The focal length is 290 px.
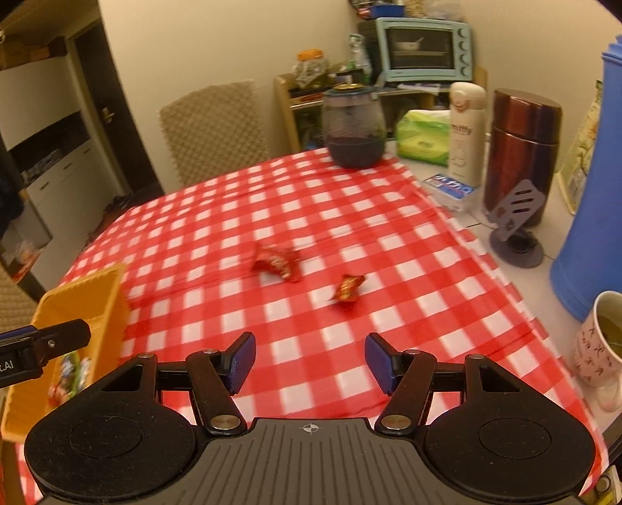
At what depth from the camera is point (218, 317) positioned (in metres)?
0.34

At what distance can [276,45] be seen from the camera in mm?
1041

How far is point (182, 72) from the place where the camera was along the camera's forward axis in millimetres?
1040

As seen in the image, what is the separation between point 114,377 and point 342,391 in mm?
216

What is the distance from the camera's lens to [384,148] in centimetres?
53.9

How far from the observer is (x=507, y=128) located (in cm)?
29.8

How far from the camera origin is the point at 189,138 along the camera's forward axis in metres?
1.06

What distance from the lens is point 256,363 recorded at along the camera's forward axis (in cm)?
28.5

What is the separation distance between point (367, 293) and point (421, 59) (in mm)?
1169

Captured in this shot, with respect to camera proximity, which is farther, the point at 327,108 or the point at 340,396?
the point at 327,108

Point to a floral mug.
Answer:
[601, 349]

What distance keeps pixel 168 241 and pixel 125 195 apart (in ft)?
9.95

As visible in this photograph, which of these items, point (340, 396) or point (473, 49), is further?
point (473, 49)

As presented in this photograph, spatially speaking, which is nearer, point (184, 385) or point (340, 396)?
point (184, 385)

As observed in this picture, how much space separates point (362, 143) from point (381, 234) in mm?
224

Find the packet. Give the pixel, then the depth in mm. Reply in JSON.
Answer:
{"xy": [275, 264], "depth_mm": 354}

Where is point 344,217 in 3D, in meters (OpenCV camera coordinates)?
(0.052, -0.079, 0.441)

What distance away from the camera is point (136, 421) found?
0.05 m

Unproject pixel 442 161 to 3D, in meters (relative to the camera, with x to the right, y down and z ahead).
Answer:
(0.268, -0.216, 0.517)
